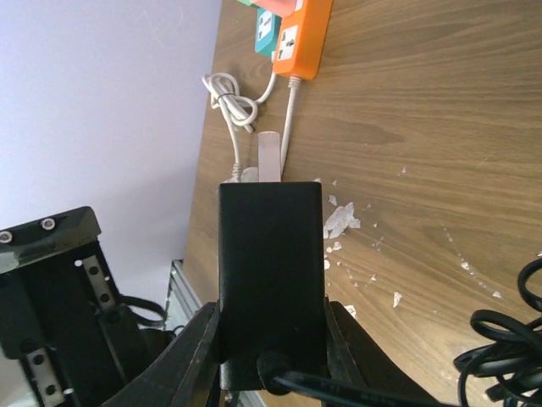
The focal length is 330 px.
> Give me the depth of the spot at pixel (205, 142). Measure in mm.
677 mm.
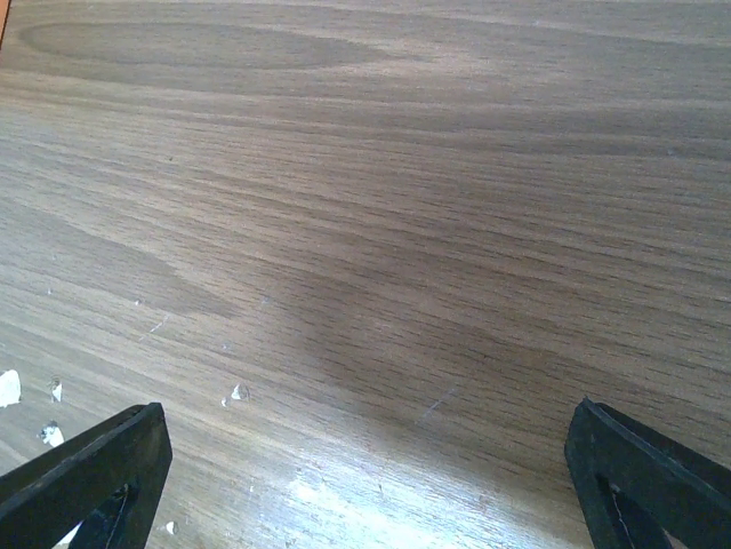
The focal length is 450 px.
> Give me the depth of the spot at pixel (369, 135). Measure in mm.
119 mm.
